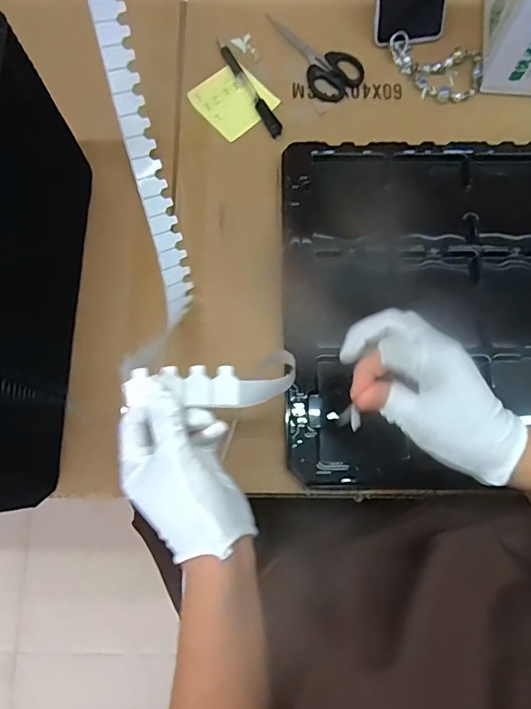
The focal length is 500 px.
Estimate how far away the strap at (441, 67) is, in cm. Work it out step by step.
Opposite edges: (390, 54), (481, 79)
True span ≈ 10.6 cm
Span in pixels = sqrt((481 - 390)^2 + (79 - 54)^2) = 94 px
Depth = focal length * true span / span in pixels = 500 * 10.6 / 94 = 56.4 cm
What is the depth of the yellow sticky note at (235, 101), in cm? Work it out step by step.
Opposite edges: (205, 120), (257, 78)
True span ≈ 7.3 cm
Span in pixels = sqrt((257 - 205)^2 + (120 - 78)^2) = 67 px
Depth = focal length * true span / span in pixels = 500 * 7.3 / 67 = 54.5 cm
